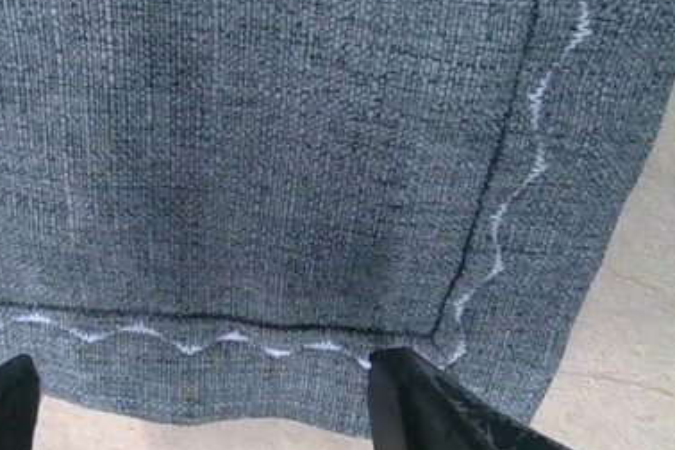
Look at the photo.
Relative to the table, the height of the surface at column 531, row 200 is 0 millimetres.
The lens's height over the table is 118 millimetres.
